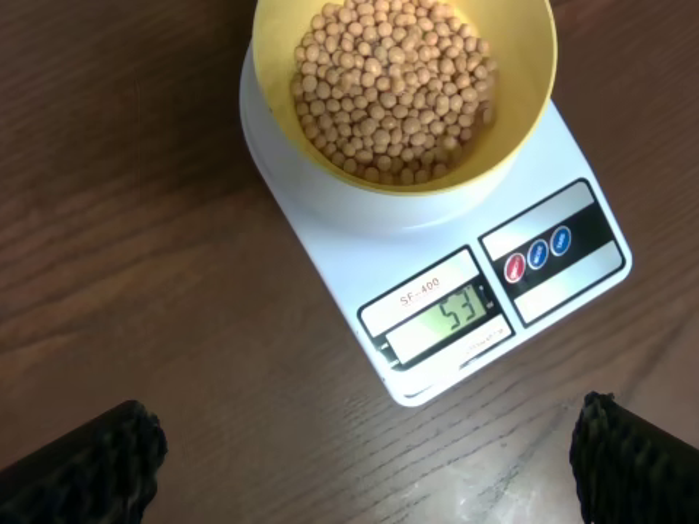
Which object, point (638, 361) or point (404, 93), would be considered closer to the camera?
point (404, 93)

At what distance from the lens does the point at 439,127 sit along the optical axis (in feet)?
0.701

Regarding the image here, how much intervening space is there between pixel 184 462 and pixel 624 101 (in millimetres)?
321

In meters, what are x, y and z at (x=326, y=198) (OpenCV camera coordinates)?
(-0.009, -0.027, 0.205)

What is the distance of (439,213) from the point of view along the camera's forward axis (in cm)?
21.9

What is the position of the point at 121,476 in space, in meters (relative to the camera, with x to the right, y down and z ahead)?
(-0.042, 0.039, 0.088)

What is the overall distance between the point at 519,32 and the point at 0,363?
0.304m

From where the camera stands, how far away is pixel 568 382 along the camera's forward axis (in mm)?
262

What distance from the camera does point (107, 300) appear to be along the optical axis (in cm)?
25.9

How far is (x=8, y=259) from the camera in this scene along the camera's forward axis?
259mm

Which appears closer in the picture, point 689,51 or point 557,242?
point 557,242

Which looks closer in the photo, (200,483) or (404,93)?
(404,93)

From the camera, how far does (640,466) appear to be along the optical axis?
3.14 inches

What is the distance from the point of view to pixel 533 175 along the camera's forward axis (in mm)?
243

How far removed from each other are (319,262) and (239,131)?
90 mm

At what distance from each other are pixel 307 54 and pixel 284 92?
0.023 metres

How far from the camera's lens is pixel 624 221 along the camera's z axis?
0.873 ft

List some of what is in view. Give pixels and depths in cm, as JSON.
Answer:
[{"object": "scale", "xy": [337, 262], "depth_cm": 23.8}, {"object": "tan beans", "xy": [389, 80], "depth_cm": 21.5}, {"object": "grey display", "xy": [440, 315], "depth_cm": 24.2}]
